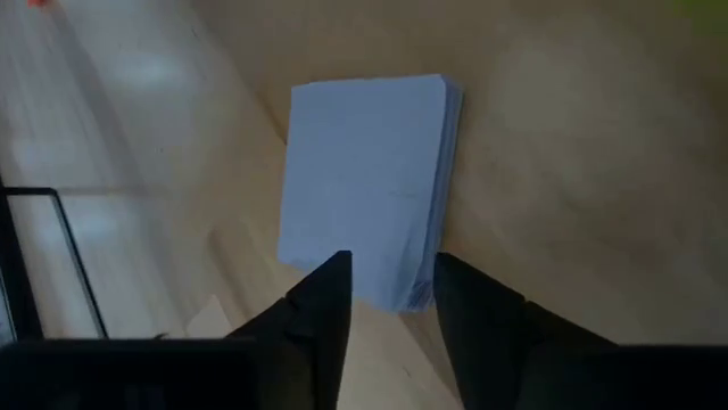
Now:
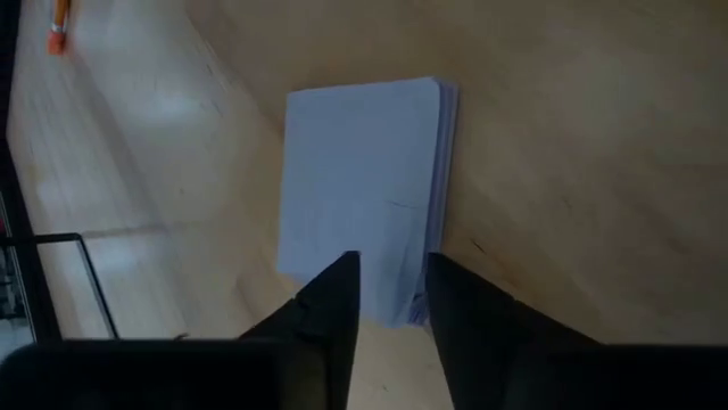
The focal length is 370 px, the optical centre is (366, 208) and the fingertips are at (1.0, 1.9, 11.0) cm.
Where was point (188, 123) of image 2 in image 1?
[172, 89]
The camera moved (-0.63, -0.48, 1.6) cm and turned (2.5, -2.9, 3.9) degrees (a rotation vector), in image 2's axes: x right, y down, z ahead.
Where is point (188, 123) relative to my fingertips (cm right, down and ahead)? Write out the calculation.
Match in image 1: (172, 89)
Lens distortion: small
Without the rotation = (172, 89) rotated by (-2.5, 2.9, -3.9) degrees = (191, 122)
Disparity in x = 191 - 188 = 3 px, too small to triangulate
Estimated depth ≈ 21.3 cm
Right of the camera ≈ -10.4 cm
Down from the camera ≈ -4.9 cm
From the fingertips = (right, down, depth) - fingertips = (-10.4, -4.9, 21.3) - (1.0, 1.9, 11.0) = (-11.4, -6.8, 10.3) cm
Would the fingertips close on that exact spot? no
